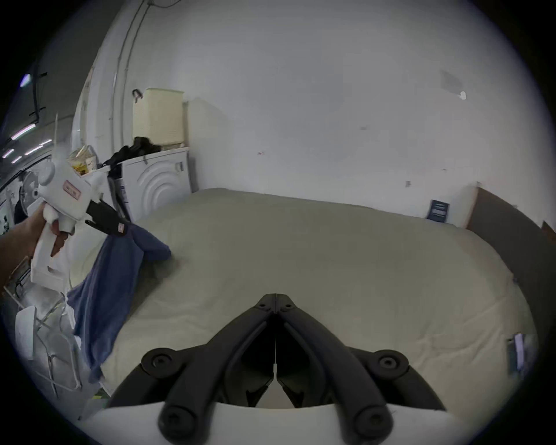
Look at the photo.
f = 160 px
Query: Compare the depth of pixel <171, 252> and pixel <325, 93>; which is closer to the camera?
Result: Pixel <171, 252>.
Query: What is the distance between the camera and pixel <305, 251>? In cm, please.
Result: 52.3 cm.
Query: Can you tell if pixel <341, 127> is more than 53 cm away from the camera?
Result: Yes.
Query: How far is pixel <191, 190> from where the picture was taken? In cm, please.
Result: 129.1 cm.
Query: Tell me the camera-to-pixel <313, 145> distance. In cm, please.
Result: 91.0 cm.
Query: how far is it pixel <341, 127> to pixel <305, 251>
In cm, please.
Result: 75.9 cm.
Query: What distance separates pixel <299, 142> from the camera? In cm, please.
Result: 92.9 cm.
